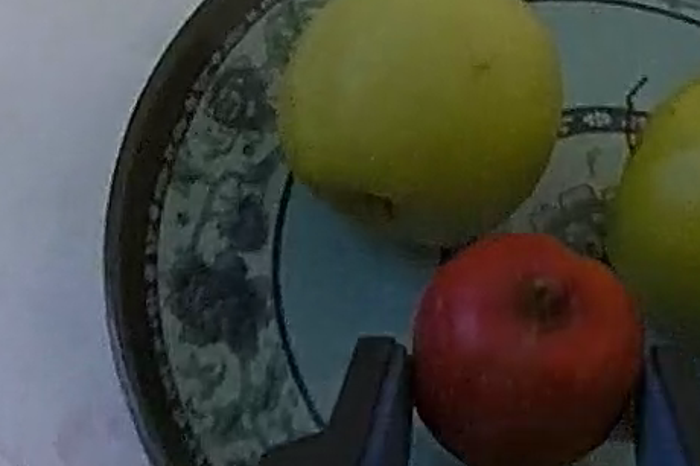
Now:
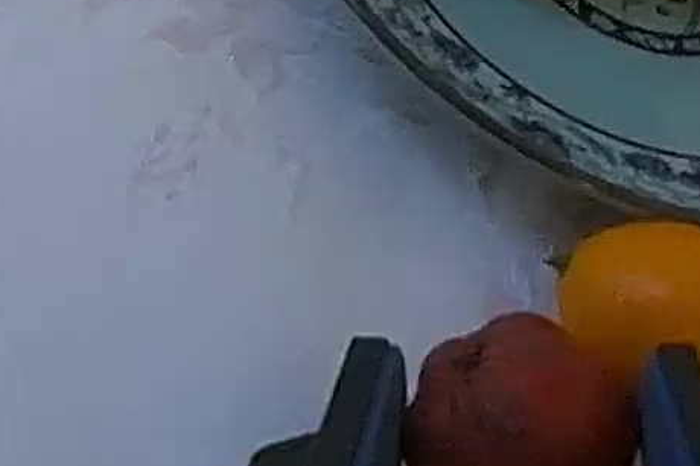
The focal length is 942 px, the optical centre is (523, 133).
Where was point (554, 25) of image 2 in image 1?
hidden
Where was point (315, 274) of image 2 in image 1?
out of view
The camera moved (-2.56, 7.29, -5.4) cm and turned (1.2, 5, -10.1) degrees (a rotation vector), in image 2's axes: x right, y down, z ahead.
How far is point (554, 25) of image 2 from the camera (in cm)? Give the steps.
Same point in image 1: hidden, so can't triangulate
Depth by eye ≈ 19.5 cm
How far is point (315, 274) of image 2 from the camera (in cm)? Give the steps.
Same point in image 1: out of view, so can't triangulate
Depth by eye ≈ 14.7 cm
